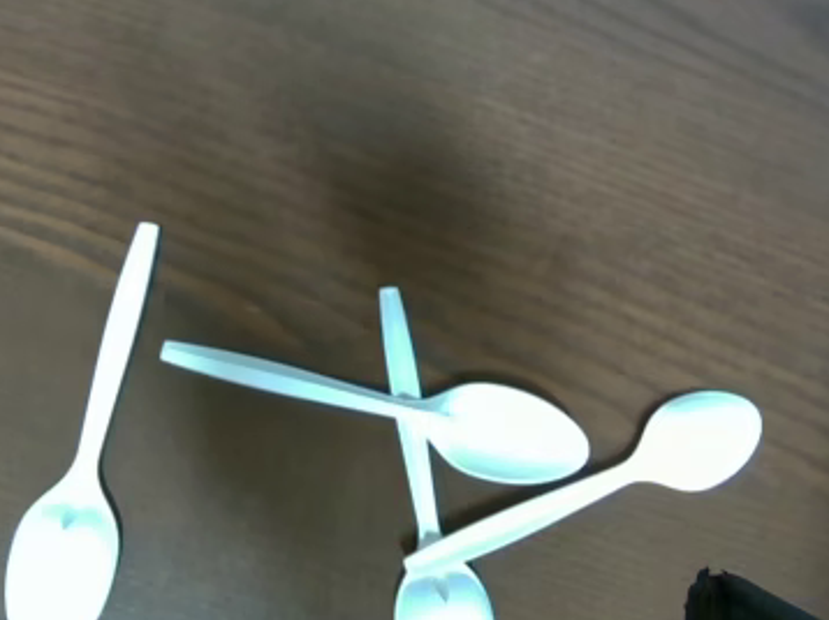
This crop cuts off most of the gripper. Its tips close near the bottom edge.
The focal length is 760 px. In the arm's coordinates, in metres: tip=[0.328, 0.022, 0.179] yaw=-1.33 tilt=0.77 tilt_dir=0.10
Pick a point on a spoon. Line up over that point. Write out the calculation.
Spoon: pixel (65, 544)
Where the gripper would land: (252, 597)
Offset right in the picture ≈ -0.067 m
Offset up in the picture ≈ 0.017 m
Picture right, in the arm's axes = (cos(yaw), sin(yaw)) = (cos(-1.33), sin(-1.33)) = (0.238, -0.971)
Picture up, in the arm's axes = (-sin(yaw), cos(yaw)) = (0.971, 0.238)
Move = offset right × picture right + offset up × picture up = -0.067 × (0.238, -0.971) + 0.017 × (0.971, 0.238) = (0.001, 0.069) m
Target = tip + move = (0.328, 0.022) + (0.001, 0.069) = (0.329, 0.091) m
Length of the move = √(0.001² + 0.069²) = 0.069 m
Already lined up (within 0.02 m)? 0.069 ≥ 0.02, so no
